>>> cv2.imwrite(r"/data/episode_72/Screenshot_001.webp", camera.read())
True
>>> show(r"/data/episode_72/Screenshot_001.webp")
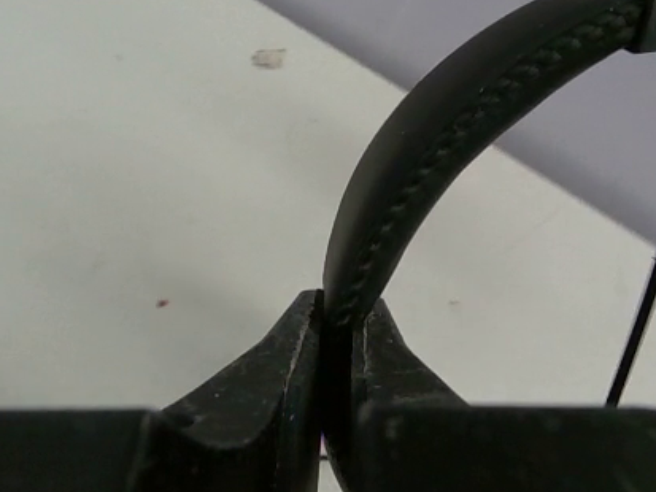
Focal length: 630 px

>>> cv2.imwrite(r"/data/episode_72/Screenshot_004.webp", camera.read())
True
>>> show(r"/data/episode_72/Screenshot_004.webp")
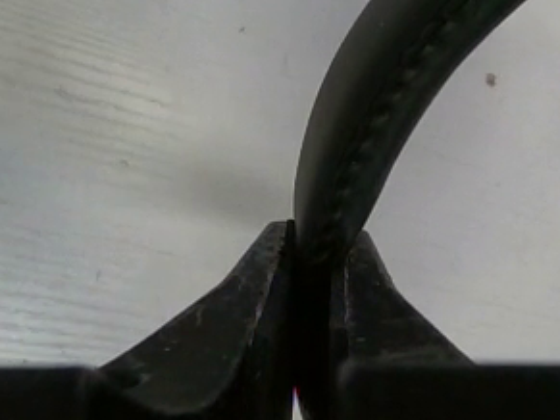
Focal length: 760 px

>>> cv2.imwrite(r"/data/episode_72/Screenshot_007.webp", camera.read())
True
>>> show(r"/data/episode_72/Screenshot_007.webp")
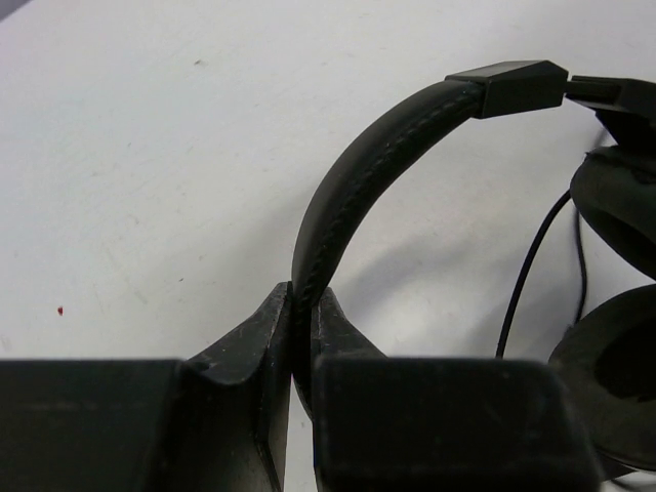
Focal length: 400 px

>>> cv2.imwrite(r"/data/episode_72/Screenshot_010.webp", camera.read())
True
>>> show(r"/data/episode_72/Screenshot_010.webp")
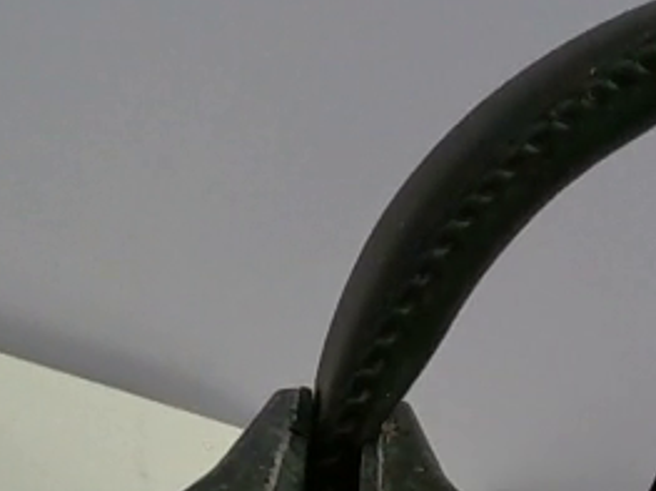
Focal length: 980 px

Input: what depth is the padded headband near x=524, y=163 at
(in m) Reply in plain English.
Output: The padded headband near x=524, y=163 is at a depth of 0.113 m.
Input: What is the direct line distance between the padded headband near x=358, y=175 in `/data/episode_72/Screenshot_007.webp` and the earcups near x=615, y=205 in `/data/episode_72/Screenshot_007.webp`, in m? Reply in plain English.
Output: The vector from the padded headband near x=358, y=175 in `/data/episode_72/Screenshot_007.webp` to the earcups near x=615, y=205 in `/data/episode_72/Screenshot_007.webp` has a length of 0.090 m.
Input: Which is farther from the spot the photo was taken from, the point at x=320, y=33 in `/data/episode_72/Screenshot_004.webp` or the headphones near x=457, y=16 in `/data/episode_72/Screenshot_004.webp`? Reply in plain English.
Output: Of the point at x=320, y=33 in `/data/episode_72/Screenshot_004.webp` and the headphones near x=457, y=16 in `/data/episode_72/Screenshot_004.webp`, the one with the larger depth is the point at x=320, y=33 in `/data/episode_72/Screenshot_004.webp`.
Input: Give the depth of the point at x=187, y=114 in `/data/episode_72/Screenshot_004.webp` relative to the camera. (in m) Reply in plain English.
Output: The point at x=187, y=114 in `/data/episode_72/Screenshot_004.webp` is at a depth of 0.248 m.
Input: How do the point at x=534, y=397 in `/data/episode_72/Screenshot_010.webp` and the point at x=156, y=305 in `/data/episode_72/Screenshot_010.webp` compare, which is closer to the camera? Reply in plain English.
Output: Weighing the point at x=534, y=397 in `/data/episode_72/Screenshot_010.webp` against the point at x=156, y=305 in `/data/episode_72/Screenshot_010.webp` for camera distance, the nearer is the point at x=156, y=305 in `/data/episode_72/Screenshot_010.webp`.
